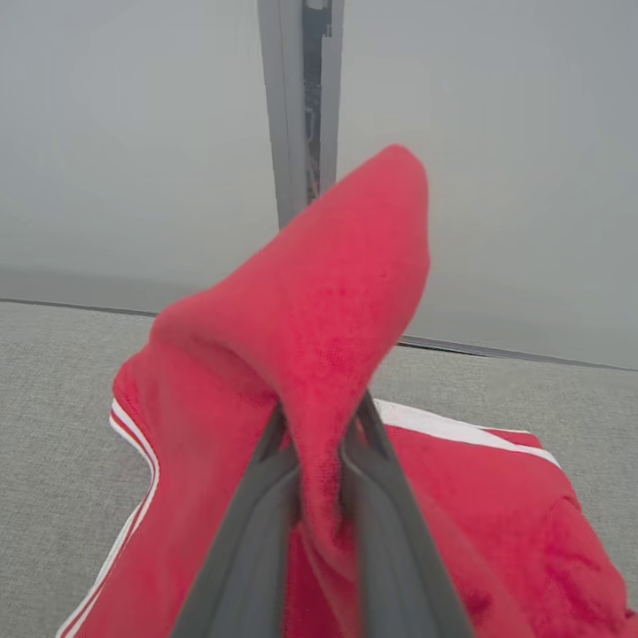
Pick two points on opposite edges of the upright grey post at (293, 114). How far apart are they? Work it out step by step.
Physical span ≈ 7.0 cm
Edges: (268, 114), (338, 114)
Span in pixels = 338 - 268 = 70 px
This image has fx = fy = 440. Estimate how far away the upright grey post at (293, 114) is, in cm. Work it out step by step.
Distance = focal length * physical span / span in pixels = 440 * 7.0 / 70 = 44.0 cm
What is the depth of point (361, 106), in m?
0.423
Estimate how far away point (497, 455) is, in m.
0.239
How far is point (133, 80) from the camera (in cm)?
42.9
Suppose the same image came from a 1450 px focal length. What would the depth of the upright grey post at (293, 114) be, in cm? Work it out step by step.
Distance = focal length * physical span / span in pixels = 1450 * 7.0 / 70 = 145.0 cm
